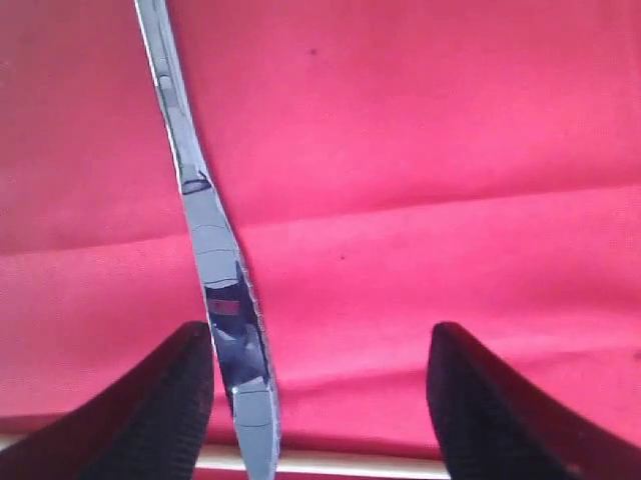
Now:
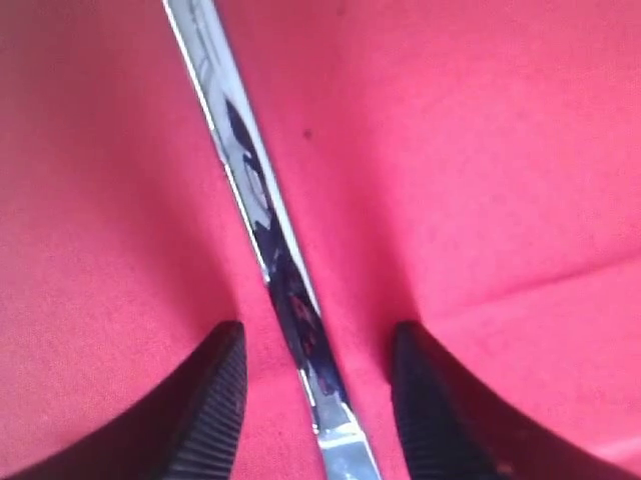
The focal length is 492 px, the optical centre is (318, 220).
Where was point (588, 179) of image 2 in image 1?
[528, 109]
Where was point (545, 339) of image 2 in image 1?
[478, 225]
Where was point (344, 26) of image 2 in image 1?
out of view
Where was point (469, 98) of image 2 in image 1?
[458, 34]
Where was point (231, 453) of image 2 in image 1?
on the gripper
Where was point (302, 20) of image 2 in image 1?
out of view
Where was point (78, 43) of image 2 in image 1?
out of view
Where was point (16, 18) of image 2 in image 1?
out of view
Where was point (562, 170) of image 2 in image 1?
[511, 99]
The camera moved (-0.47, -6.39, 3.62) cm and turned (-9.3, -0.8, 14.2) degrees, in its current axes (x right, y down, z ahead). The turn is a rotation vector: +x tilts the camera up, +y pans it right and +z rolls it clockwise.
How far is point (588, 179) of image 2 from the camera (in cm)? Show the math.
Match in image 1: (528, 109)
Lens distortion: small
Without the rotation = (528, 109) rotated by (9.3, 0.8, -14.2) degrees = (503, -33)
Parallax in y = -33 − 179 = -212 px
Pixels from centre = -33 − 220 = -253 px
Depth = (focal length × move down − pixels from centre × move ahead) ÷ parallax = (492 × (-6.39) − (-253) × 3.62) ÷ (-212) = (-3143.88 − (-915.86)) ÷ (-212) = -2228.02 ÷ (-212) = 10.5 cm
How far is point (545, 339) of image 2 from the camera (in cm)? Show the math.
Match in image 1: (478, 225)
Lens distortion: small
Without the rotation = (478, 225) rotated by (9.3, 0.8, -14.2) degrees = (475, 104)
Parallax in y = 104 − 339 = -235 px
Pixels from centre = 104 − 220 = -116 px
Depth = (focal length × move down − pixels from centre × move ahead) ÷ parallax = (492 × (-6.39) − (-116) × 3.62) ÷ (-235) = (-3143.88 − (-419.92)) ÷ (-235) = -2723.96 ÷ (-235) = 11.6 cm
